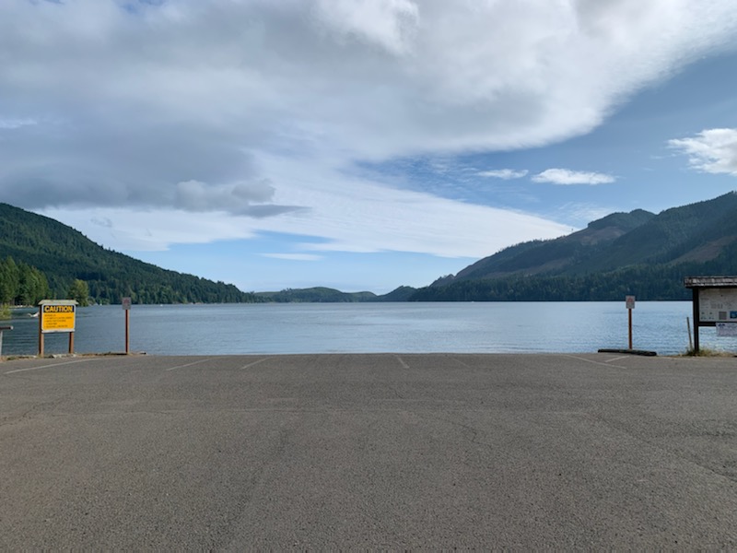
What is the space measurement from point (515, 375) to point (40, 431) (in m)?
10.2

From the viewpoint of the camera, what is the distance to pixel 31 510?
495 centimetres

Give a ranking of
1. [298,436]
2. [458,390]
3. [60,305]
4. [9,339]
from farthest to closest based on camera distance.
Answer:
1. [9,339]
2. [60,305]
3. [458,390]
4. [298,436]

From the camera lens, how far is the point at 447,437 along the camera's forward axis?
7.50 meters

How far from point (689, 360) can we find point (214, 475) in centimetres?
1642

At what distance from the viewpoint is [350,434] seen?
7680 millimetres

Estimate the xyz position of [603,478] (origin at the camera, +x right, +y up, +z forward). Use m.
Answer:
(2.43, -2.09, 5.73)

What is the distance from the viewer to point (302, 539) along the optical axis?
4.35 metres

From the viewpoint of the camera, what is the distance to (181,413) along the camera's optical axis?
923cm

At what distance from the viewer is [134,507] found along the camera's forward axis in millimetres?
5008

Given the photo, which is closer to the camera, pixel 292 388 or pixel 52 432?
pixel 52 432

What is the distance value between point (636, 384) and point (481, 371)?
3764 millimetres

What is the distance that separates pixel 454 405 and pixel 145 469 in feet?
17.8

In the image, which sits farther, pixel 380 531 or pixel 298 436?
pixel 298 436

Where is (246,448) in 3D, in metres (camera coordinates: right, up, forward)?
(-1.53, -2.15, 6.97)

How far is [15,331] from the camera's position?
69.4 m

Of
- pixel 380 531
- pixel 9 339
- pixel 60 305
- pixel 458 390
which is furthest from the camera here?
pixel 9 339

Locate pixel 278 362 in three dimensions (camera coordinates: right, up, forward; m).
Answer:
(-2.77, -2.65, 17.12)

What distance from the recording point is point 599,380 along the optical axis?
13.0 metres

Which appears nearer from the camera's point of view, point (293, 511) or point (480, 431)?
point (293, 511)

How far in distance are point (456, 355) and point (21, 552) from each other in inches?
634

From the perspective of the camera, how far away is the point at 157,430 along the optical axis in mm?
7973

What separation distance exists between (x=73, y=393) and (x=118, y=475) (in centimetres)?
647
